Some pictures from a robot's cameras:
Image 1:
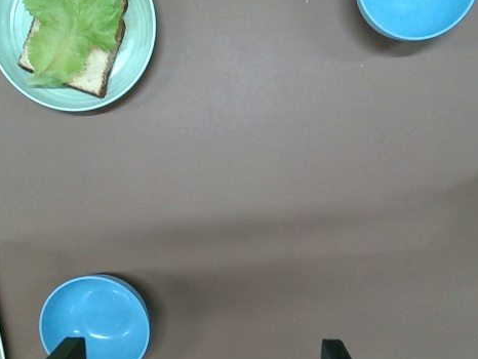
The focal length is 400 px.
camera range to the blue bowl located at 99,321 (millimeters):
516
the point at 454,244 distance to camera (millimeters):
522
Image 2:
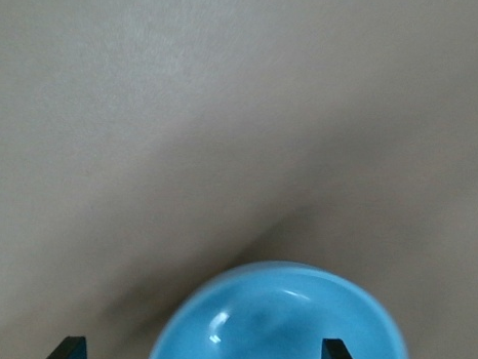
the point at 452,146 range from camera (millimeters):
248
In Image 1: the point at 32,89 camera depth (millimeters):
483
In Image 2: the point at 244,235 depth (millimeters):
242
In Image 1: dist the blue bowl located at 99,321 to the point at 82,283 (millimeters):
62
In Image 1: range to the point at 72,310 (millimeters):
507
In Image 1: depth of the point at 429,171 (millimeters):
512
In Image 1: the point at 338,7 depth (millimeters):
492
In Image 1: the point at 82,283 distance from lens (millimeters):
496
